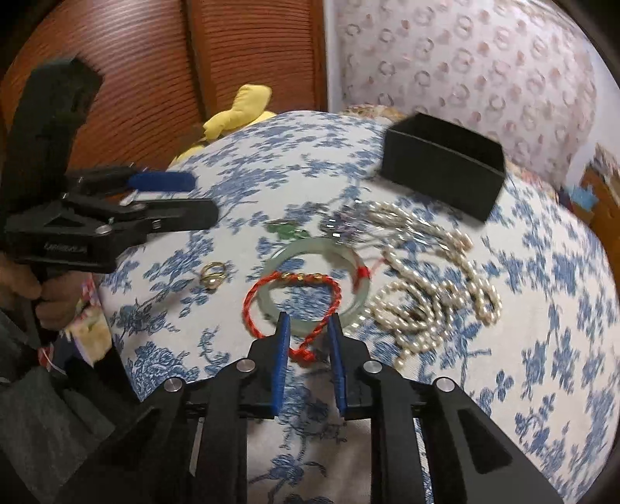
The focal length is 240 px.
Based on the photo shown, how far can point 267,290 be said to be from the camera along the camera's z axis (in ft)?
0.52

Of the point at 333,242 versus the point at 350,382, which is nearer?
the point at 350,382

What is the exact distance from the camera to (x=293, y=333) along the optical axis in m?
0.14

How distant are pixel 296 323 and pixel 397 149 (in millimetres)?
187

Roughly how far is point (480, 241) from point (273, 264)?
0.600 ft

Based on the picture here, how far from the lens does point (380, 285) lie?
0.15m

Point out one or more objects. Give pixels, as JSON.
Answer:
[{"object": "red cord bracelet", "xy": [291, 287]}, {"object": "pale green bangle", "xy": [322, 249]}]

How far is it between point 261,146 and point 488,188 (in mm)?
297

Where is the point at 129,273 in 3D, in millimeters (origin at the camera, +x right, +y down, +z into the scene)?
(-165, 11, 174)

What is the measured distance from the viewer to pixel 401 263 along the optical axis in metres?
0.16

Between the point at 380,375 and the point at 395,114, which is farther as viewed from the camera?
the point at 395,114

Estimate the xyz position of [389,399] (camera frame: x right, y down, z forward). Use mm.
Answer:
(25, 42, 62)

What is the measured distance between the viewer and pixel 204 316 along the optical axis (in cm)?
14.6

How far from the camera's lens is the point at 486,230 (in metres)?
0.18

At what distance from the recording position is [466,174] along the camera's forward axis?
0.17 metres

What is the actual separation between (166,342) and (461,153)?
1.249ft

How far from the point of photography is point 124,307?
5.93 inches

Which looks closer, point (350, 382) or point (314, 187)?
point (350, 382)
